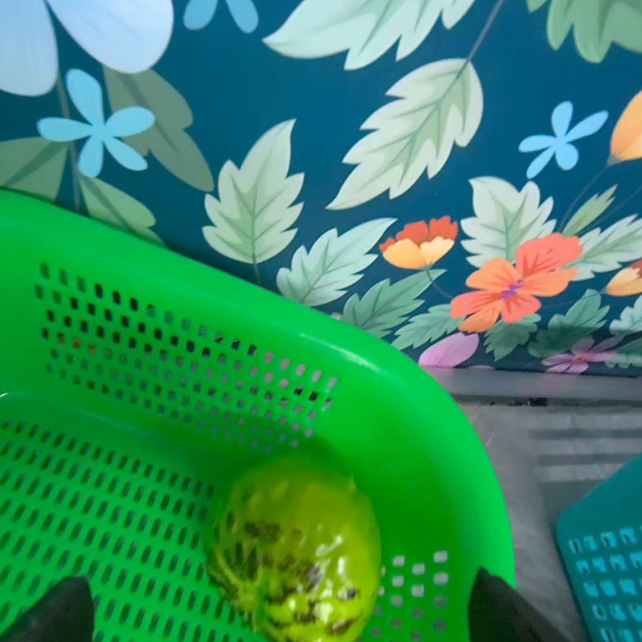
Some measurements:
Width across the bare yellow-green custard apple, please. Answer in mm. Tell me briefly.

I'd put it at 67 millimeters.

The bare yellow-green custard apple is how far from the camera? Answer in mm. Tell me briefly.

Approximately 161 millimeters.

